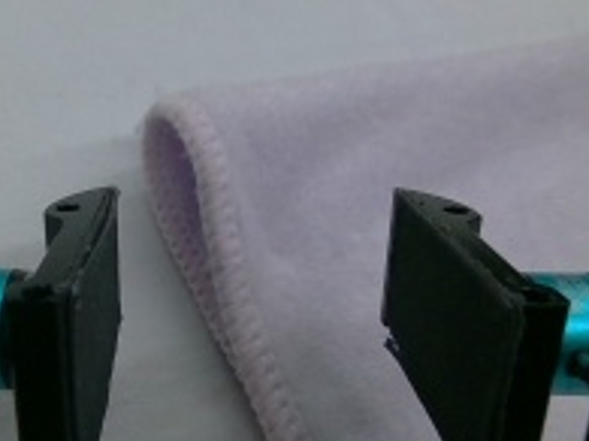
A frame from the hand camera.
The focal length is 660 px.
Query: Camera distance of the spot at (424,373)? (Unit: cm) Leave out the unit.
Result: 9
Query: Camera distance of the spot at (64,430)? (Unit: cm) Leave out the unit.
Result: 7
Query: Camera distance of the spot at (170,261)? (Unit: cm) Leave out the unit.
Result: 11
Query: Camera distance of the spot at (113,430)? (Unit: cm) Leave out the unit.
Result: 10
